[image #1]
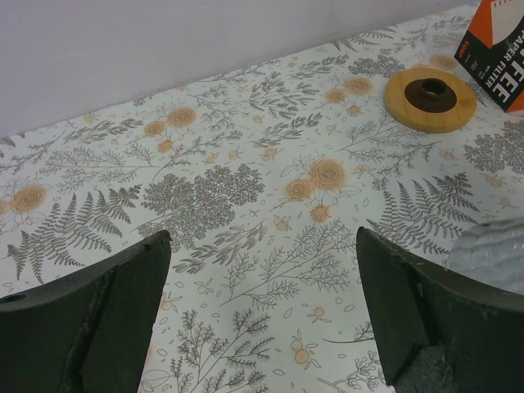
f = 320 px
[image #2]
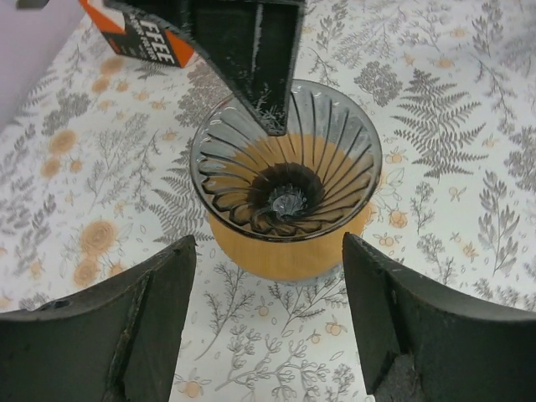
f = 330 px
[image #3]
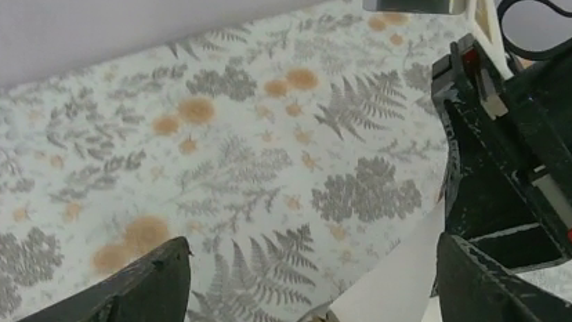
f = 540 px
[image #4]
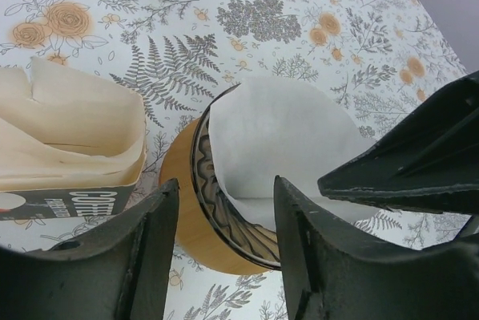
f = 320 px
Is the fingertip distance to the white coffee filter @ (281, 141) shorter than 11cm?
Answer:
Yes
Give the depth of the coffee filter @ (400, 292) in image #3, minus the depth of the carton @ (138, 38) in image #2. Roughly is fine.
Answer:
-20cm
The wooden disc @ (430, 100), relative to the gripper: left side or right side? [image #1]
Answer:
Right
